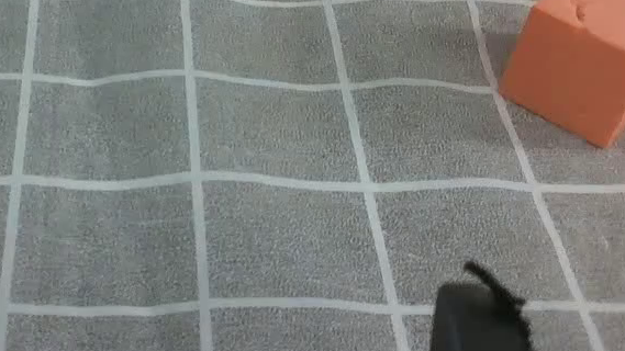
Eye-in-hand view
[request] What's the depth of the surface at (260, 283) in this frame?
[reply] 25 cm from the camera.
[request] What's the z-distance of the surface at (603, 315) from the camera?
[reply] Looks like 26 cm.
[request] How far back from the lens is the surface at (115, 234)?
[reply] It's about 25 cm away.
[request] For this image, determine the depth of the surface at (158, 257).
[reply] Somewhere near 25 cm.
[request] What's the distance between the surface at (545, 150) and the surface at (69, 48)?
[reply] I'd say 14 cm.
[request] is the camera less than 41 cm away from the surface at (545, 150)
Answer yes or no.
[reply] yes
